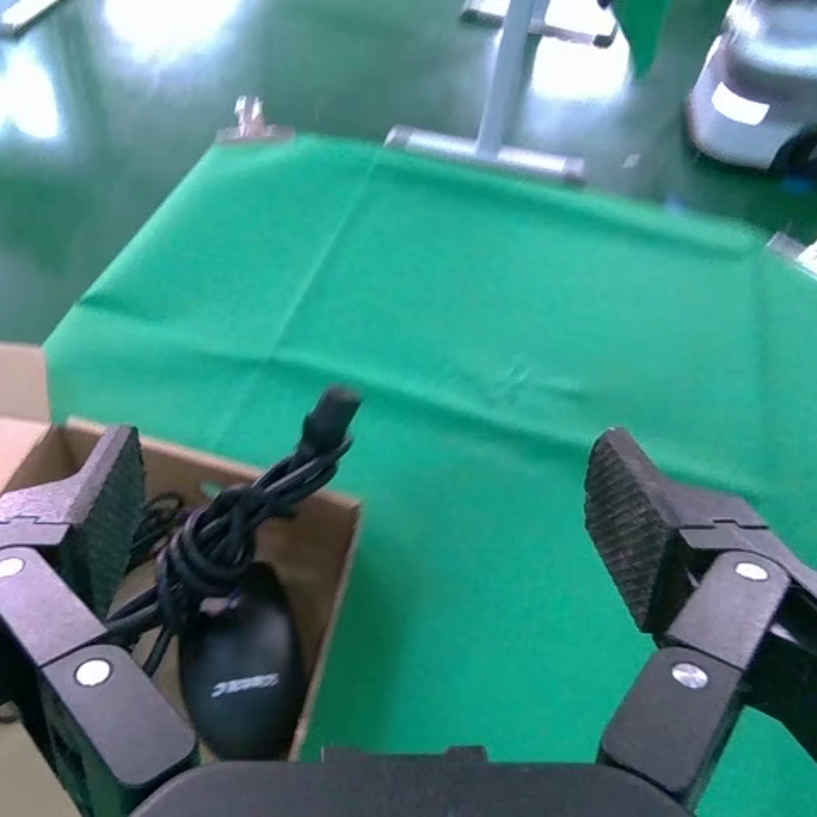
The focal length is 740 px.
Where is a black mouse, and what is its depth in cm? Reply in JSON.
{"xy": [242, 664], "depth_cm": 34.9}
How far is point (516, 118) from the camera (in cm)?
219.5
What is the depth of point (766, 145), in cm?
197.7
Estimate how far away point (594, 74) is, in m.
2.392
